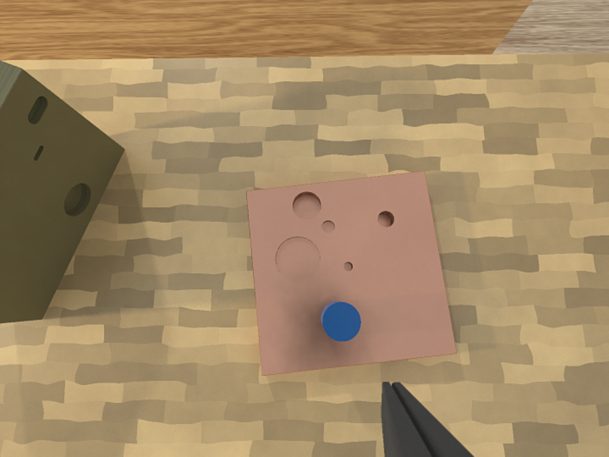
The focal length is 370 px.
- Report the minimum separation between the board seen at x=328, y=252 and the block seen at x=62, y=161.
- 0.138 meters
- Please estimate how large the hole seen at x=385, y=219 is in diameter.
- 0.015 meters
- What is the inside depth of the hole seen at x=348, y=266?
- 0.010 meters
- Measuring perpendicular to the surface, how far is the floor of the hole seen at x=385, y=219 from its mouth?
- 0.015 meters
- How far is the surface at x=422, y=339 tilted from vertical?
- 90 degrees
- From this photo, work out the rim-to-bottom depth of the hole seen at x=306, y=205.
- 0.013 meters
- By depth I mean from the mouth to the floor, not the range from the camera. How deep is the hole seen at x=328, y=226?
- 0.006 meters
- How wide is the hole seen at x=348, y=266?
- 0.008 meters
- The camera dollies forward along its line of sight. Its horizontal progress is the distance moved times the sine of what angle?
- 10 degrees
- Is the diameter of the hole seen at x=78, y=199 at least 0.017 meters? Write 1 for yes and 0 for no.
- 1
